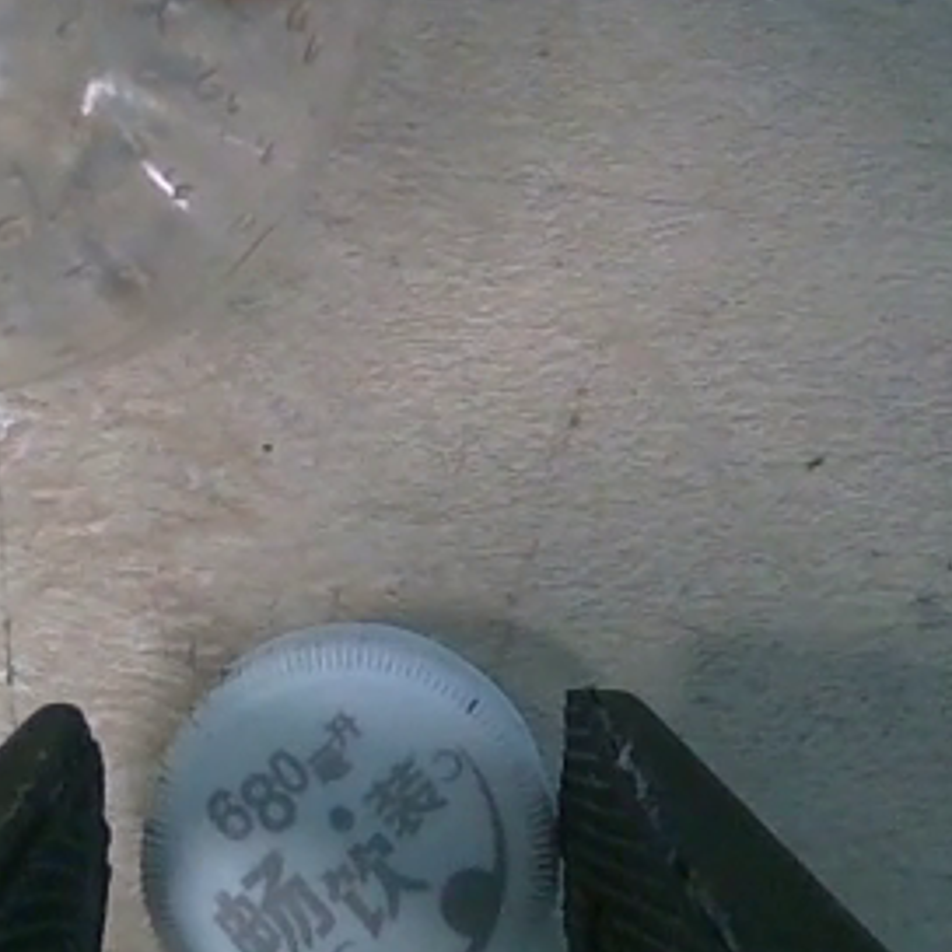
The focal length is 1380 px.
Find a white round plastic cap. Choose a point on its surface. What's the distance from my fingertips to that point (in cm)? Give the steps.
Where the fingertips would meet: at (336, 771), depth: about 9.6 cm
White round plastic cap: at (351, 838), depth: about 9.3 cm
Ahead = object depth - fingertip depth = 9.3 - 9.6 = -0.3 cm
Right of the fingertips: about 0.1 cm
Down from the fingertips: about 0.4 cm
Total distance = sqrt(ahead^2 + right^2 + down^2) = sqrt((-0.3)^2 + 0.1^2 + 0.4^2) = 0.5 cm
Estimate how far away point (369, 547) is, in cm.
10.9
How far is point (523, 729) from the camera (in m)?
0.10
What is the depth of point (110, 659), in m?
0.11
